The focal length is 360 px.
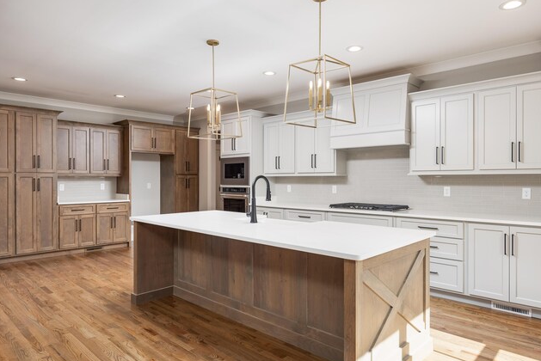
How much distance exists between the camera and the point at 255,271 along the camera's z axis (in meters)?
2.97

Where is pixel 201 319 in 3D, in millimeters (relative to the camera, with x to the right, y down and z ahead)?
(-606, 1223, 3197)

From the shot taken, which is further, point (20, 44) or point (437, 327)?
point (20, 44)

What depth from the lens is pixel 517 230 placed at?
10.7 ft

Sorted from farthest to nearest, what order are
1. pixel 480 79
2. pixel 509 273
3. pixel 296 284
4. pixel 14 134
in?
pixel 14 134
pixel 480 79
pixel 509 273
pixel 296 284

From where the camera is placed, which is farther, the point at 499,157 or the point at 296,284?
the point at 499,157

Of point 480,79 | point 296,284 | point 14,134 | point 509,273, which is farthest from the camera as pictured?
point 14,134

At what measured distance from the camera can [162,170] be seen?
298 inches

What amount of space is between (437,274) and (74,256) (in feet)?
17.5

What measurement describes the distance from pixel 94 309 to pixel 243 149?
3.31 metres

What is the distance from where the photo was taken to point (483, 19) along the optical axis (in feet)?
10.1

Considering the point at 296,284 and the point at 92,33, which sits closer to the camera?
the point at 296,284

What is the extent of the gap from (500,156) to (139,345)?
365 cm

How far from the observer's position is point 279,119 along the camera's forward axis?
5.73m

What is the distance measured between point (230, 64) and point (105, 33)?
1418 mm

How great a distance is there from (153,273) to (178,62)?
239 cm

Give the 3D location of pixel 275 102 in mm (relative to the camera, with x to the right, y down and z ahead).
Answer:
(87, -1316, 6141)

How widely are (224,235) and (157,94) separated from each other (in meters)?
4.02

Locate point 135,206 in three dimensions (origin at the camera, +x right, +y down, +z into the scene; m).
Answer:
(-2.70, 0.52, 7.26)

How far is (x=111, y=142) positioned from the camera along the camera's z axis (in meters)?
6.59

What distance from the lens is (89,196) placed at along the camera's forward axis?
6.64 m

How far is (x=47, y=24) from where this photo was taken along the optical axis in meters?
3.22

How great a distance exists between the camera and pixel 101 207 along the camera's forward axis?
624 cm
